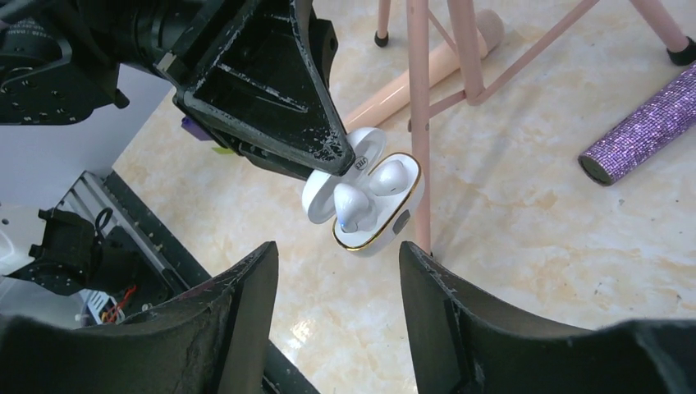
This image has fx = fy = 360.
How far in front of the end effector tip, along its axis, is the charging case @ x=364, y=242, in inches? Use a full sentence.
The forward distance from the fingertips along the gripper's pointing direction to the charging case @ x=364, y=242 is 0.3 inches.
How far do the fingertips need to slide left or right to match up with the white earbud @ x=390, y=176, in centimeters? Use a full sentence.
The left/right displacement of the white earbud @ x=390, y=176 relative to the tool tip is 2.3 centimeters right.
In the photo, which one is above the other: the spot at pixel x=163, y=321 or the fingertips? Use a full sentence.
The fingertips appear above the spot at pixel x=163, y=321 in the photo.
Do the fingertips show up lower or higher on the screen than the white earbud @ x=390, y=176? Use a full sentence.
In the frame, the fingertips appear lower than the white earbud @ x=390, y=176.
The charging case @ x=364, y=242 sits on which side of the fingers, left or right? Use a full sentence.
Relative to the end effector, the charging case @ x=364, y=242 falls on the right.
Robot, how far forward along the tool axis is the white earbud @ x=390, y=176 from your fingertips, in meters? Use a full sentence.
The gripper's remaining advance to be level with the white earbud @ x=390, y=176 is 0.032 meters.
